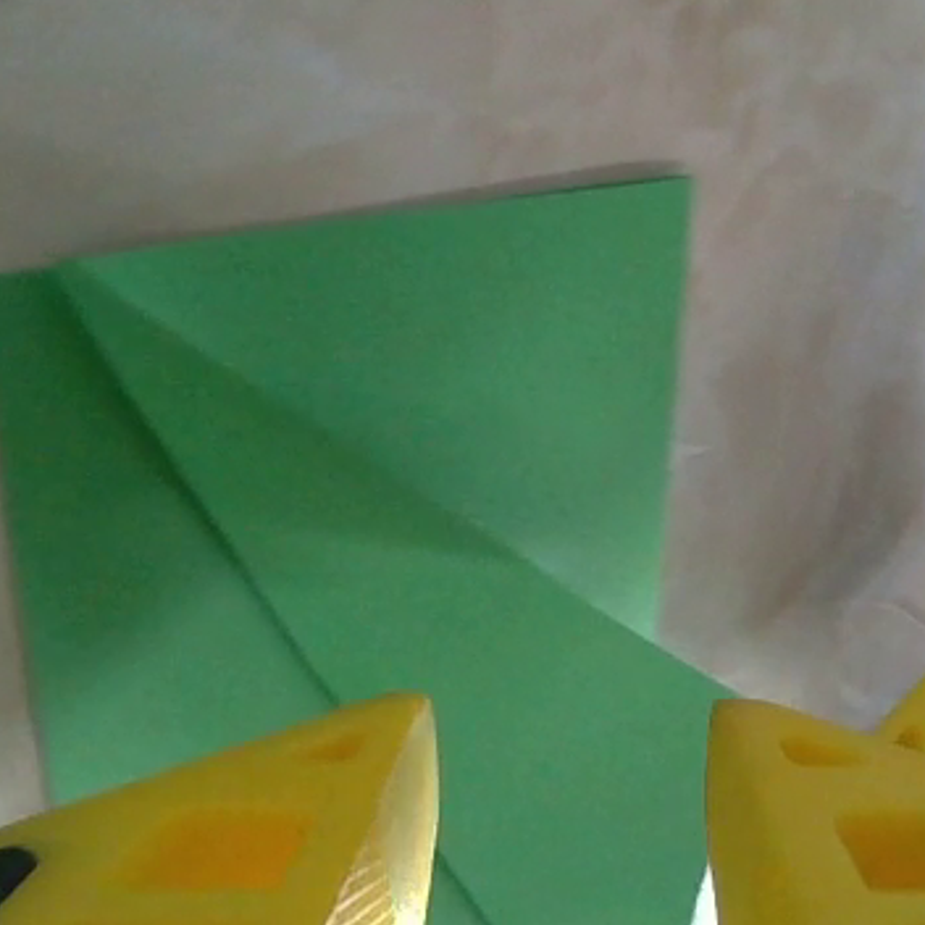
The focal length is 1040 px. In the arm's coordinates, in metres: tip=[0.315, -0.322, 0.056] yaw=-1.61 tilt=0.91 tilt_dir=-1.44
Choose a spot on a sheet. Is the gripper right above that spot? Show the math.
Sheet: at (400, 445)
Where the gripper would land: (312, 611)
Offset right in the picture ≈ 0.015 m
Offset up in the picture ≈ 0.015 m
Picture right, in the arm's axes = (cos(yaw), sin(yaw)) = (cos(-1.61), sin(-1.61)) = (-0.039, -0.999)
Picture up, in the arm's axes = (-sin(yaw), cos(yaw)) = (0.999, -0.039)
Move = offset right · picture right + offset up · picture up = 0.015 · (-0.039, -0.999) + 0.015 · (0.999, -0.039) = (0.014, -0.016) m
Goal = tip + move = (0.315, -0.322) + (0.014, -0.016) = (0.329, -0.338) m
Distance to move = √(0.014² + (-0.016)²) = 0.021 m
Lined up (within 0.02 m)? 0.021 ≥ 0.02, so no
